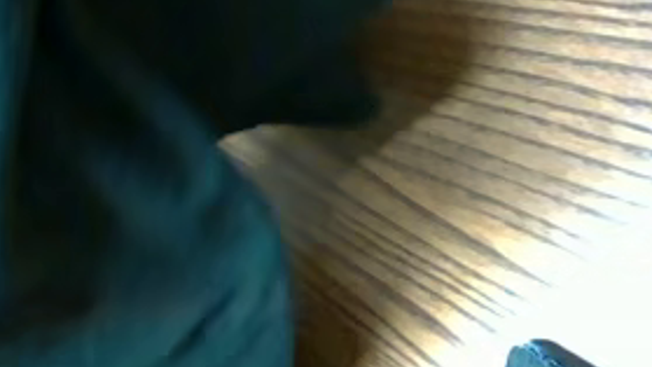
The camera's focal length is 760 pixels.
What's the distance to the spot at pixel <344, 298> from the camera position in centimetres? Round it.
29
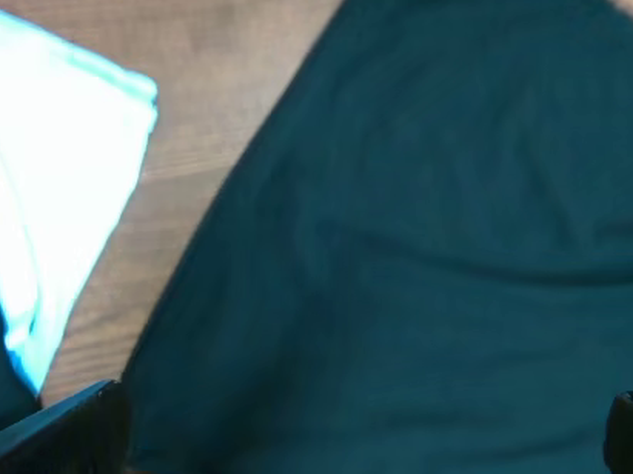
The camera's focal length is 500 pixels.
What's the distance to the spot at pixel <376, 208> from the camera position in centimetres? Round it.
36
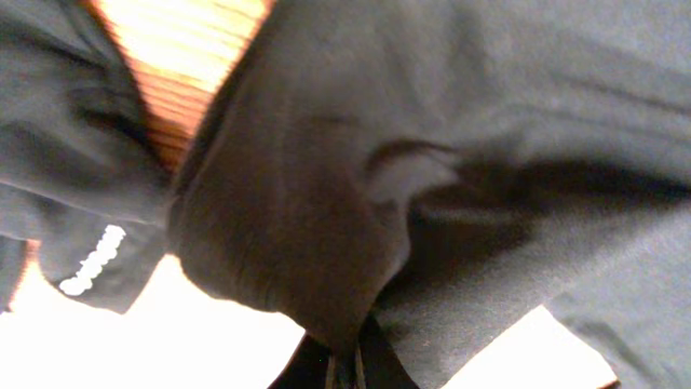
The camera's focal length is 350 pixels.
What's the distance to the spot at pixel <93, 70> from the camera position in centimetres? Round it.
15
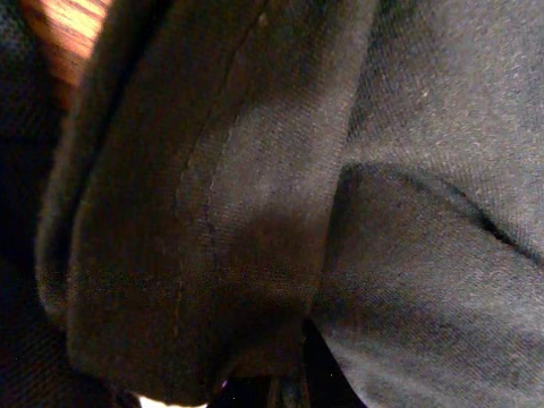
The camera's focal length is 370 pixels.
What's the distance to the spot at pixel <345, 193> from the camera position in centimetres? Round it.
9
